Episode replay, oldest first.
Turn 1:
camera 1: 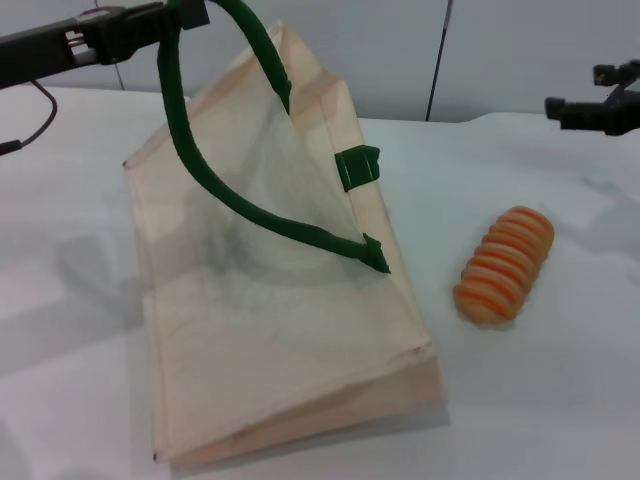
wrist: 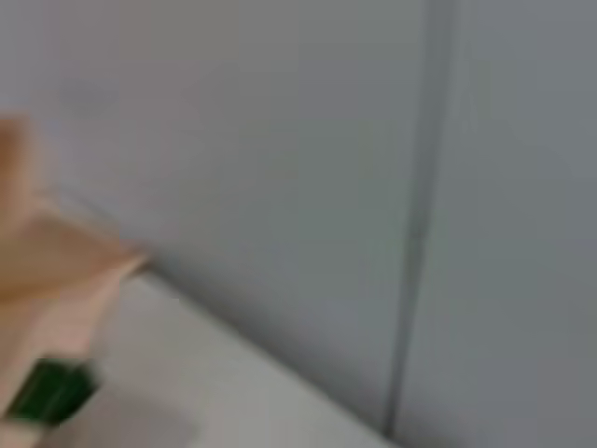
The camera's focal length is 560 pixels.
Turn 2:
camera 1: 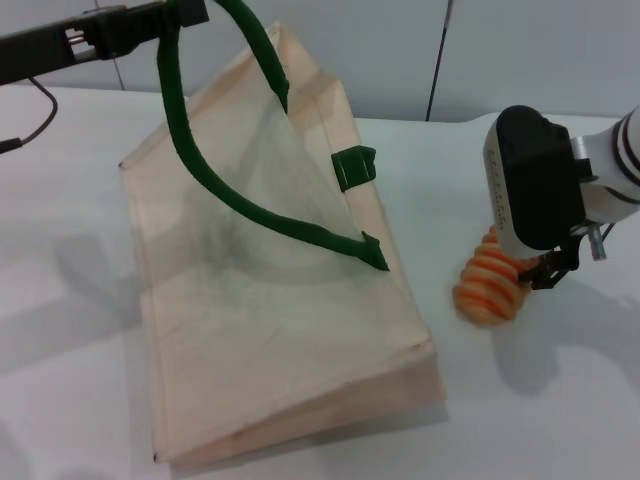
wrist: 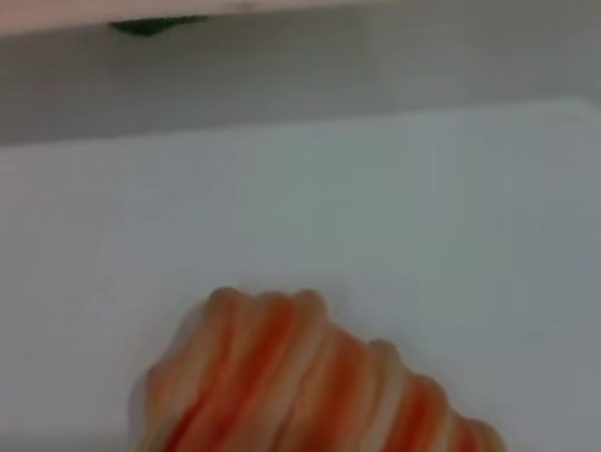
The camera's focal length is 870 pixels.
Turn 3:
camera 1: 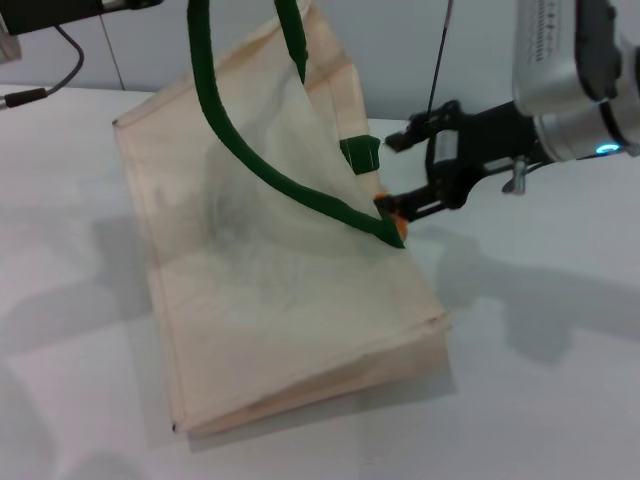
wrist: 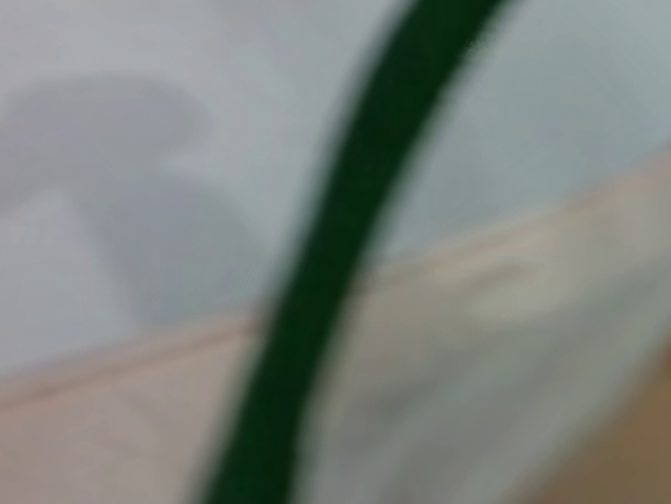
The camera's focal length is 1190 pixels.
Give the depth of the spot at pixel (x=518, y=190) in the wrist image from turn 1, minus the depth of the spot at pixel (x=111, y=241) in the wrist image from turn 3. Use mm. -116 mm.
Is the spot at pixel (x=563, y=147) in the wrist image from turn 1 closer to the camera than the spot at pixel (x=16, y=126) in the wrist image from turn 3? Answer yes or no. Yes.
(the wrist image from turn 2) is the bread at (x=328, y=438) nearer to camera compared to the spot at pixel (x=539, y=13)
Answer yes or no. Yes.
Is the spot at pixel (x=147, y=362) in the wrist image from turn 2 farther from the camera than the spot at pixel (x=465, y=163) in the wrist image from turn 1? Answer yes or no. No.
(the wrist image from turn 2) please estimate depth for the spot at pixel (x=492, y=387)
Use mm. ~222 mm.
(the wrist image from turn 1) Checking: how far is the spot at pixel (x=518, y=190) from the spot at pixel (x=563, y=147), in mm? ~30 mm.
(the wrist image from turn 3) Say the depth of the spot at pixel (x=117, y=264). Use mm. ~383 mm.
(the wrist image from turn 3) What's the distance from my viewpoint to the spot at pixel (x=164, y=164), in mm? ~422 mm.
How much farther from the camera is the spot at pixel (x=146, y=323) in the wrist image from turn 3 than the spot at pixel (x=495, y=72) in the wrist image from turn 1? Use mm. 111 mm.
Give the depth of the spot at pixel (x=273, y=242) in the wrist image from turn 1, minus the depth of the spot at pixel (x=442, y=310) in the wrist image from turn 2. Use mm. 205 mm.
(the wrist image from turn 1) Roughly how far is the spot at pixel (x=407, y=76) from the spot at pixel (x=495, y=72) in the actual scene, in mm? ~45 mm.
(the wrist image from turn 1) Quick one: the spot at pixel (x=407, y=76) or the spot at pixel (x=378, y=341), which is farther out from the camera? The spot at pixel (x=378, y=341).
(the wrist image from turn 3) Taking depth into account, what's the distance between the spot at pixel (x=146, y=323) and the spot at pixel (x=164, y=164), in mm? ~77 mm.
